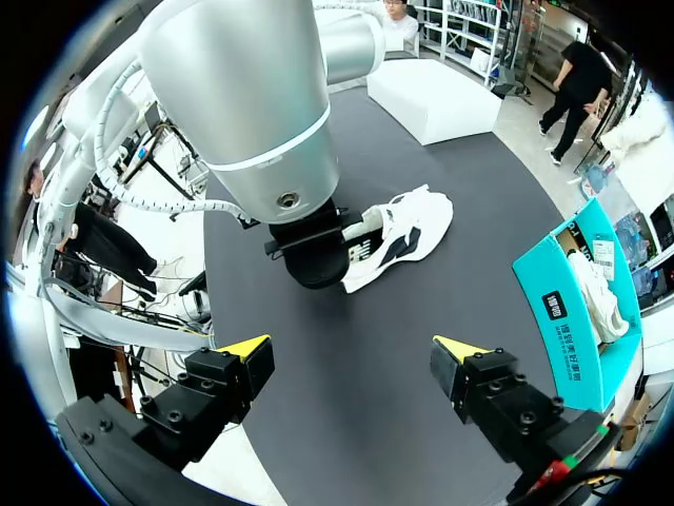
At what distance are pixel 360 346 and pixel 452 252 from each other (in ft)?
0.869

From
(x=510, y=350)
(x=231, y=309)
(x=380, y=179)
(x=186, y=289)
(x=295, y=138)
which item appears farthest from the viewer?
(x=186, y=289)

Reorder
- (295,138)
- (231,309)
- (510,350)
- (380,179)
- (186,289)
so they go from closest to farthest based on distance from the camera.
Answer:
(295,138) → (510,350) → (231,309) → (380,179) → (186,289)

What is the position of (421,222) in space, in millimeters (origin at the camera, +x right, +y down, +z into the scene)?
(126, -66, 387)

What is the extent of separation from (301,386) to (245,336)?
160 mm

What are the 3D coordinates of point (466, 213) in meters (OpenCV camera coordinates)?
(0.264, -0.107, 0.460)

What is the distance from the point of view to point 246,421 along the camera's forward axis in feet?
1.130

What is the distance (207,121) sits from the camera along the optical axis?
0.247ft

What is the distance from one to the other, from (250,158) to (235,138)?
16mm

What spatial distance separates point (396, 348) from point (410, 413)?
5.32 inches

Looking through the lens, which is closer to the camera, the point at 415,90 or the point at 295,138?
the point at 295,138

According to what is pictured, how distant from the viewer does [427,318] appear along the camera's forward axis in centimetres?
39.1

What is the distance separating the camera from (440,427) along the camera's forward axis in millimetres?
307

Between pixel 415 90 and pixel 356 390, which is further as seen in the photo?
pixel 415 90

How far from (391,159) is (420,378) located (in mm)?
522

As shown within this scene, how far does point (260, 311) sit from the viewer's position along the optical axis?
43.3cm

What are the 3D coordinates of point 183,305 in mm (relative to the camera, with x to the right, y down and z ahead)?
(-830, 225, 838)

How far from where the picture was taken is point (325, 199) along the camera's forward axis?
0.171 meters

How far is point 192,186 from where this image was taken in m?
1.595

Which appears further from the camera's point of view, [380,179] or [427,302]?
[380,179]

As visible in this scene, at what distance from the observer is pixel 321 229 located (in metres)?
0.225

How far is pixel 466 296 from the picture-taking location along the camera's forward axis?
0.395 meters

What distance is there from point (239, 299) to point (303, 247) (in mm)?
316
